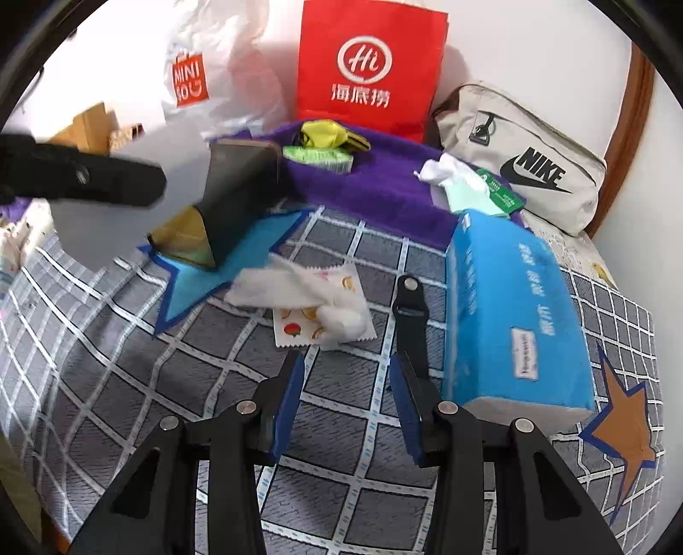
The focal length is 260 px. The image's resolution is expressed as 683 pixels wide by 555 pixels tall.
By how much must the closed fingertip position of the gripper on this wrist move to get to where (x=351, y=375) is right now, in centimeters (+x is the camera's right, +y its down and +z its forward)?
(0.2, 1.3, 1.7)

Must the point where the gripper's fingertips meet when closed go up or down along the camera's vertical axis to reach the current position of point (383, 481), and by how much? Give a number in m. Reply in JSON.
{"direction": "down", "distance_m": 0.060}

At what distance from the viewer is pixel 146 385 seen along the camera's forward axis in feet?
0.387

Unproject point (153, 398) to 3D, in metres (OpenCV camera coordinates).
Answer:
(-0.114, 0.064, 0.115)

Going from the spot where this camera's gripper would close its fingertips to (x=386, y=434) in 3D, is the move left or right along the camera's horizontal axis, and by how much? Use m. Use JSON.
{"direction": "right", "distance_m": 0.020}

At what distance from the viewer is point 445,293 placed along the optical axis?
201mm

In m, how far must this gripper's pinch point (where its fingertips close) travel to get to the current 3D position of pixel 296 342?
0.041

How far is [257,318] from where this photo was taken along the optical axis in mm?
163

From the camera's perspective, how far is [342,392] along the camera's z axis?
0.138 metres

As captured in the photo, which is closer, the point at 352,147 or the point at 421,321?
the point at 421,321

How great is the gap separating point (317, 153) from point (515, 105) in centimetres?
34.1

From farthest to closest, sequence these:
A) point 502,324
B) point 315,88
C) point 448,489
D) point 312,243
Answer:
point 315,88, point 312,243, point 502,324, point 448,489

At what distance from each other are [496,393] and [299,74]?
49.5 centimetres

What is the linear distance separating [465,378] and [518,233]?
5.08 inches

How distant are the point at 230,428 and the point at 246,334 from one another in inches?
3.71

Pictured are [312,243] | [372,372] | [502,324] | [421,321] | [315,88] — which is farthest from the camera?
[315,88]

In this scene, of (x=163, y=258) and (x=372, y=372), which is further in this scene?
(x=163, y=258)

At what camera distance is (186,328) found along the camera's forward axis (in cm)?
14.8

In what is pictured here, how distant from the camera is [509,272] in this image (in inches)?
5.44

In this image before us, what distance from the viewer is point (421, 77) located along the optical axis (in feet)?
0.951

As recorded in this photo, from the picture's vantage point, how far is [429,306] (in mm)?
191

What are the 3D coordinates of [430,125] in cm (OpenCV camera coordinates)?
(15.0, -29.6, 38.8)

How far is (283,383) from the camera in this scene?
0.090 m

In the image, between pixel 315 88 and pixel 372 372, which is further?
pixel 315 88

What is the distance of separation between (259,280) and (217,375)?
6.5cm

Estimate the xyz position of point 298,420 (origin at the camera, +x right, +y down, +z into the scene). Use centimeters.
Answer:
(-2.5, 6.8, 12.3)

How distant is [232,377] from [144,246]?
162 millimetres
